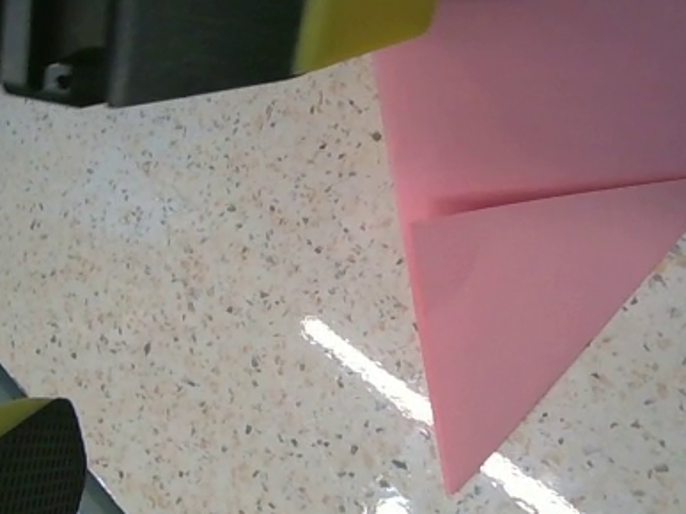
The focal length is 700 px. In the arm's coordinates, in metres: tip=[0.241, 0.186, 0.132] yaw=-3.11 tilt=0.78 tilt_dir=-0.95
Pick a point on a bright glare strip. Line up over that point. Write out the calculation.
Bright glare strip: pixel (529, 491)
Going straight down, the gripper lands at: (605, 356)
Gap right in the picture ≈ -0.024 m
Gap up in the picture ≈ -0.041 m
Picture right, in the arm's axes = (cos(yaw), sin(yaw)) = (cos(-3.11), sin(-3.11)) = (-1.000, -0.032)
Picture up, in the arm's axes = (-sin(yaw), cos(yaw)) = (0.032, -1.000)
Move = gap right * picture right + gap up * picture up = -0.024 * (-1.000, -0.032) + (-0.041) * (0.032, -1.000) = (0.023, 0.042) m
Target = tip + move = (0.241, 0.186) + (0.023, 0.042) = (0.264, 0.228) m
Length of the move = sqrt(0.023^2 + 0.042^2) = 0.048 m
Lined up already (within 0.02 m)? 0.048 >= 0.02, so no
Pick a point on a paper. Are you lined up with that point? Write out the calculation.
Paper: pixel (559, 137)
Going straight down, the gripper lands at: (605, 356)
Gap right in the picture ≈ -0.008 m
Gap up in the picture ≈ 0.064 m
Picture right, in the arm's axes = (cos(yaw), sin(yaw)) = (cos(-3.11), sin(-3.11)) = (-1.000, -0.032)
Picture up, in the arm's axes = (-sin(yaw), cos(yaw)) = (0.032, -1.000)
Move = gap right * picture right + gap up * picture up = -0.008 * (-1.000, -0.032) + 0.064 * (0.032, -1.000) = (0.010, -0.064) m
Target = tip + move = (0.241, 0.186) + (0.010, -0.064) = (0.251, 0.122) m
Length of the move = sqrt(0.010^2 + (-0.064)^2) = 0.065 m
Lined up (within 0.02 m)? 0.065 >= 0.02, so no
